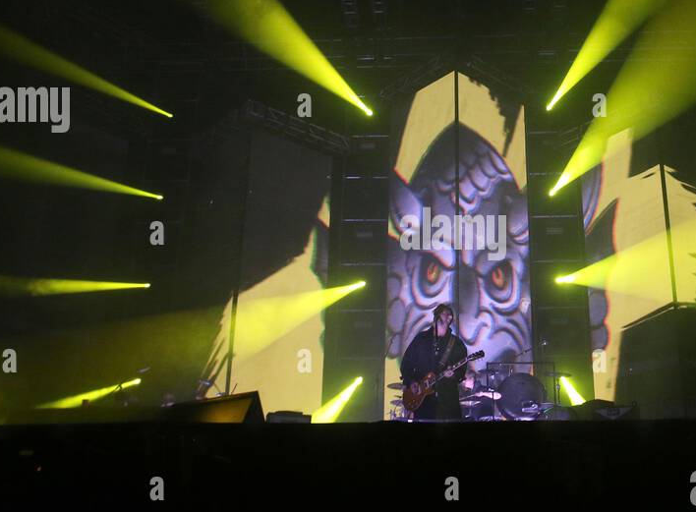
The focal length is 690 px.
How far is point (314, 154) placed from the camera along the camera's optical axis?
10.7m

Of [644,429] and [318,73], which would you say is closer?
[644,429]

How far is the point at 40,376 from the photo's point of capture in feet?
30.3

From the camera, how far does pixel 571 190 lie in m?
9.96

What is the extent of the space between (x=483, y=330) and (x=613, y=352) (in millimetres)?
1847

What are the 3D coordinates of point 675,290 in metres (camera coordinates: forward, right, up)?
(8.47, 4.30, -0.45)

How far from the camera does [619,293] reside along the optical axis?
9.16m

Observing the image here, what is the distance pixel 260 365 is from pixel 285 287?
1166 mm

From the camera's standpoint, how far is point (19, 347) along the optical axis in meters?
9.13

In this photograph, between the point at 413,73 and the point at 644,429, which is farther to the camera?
the point at 413,73

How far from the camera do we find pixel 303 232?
1032 centimetres

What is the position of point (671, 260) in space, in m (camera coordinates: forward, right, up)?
(8.58, 4.29, -0.06)

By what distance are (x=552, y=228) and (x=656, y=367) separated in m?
2.50

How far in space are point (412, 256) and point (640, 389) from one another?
3704mm

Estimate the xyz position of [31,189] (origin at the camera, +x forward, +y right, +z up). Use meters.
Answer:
(9.48, -3.93, 0.83)

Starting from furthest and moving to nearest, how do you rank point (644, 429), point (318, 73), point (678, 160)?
point (318, 73), point (678, 160), point (644, 429)

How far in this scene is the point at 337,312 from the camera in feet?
33.0

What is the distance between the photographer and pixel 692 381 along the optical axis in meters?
8.17

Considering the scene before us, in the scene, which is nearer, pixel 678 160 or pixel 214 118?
pixel 678 160

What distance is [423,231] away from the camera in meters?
10.1

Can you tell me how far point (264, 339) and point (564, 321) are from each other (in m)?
4.21

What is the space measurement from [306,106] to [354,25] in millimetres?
1432

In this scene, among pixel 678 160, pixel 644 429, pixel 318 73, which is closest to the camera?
pixel 644 429
